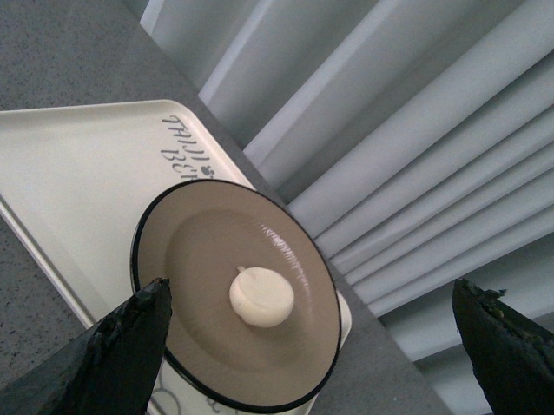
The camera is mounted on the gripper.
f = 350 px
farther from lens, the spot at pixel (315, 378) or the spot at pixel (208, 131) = spot at pixel (208, 131)
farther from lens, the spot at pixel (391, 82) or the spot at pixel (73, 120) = spot at pixel (391, 82)
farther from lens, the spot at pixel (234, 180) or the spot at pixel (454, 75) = spot at pixel (234, 180)
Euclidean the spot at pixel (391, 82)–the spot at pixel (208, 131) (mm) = 253
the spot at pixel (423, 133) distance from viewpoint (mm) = 382
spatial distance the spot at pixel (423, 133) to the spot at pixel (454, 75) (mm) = 64
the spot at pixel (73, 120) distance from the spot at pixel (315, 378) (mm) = 343
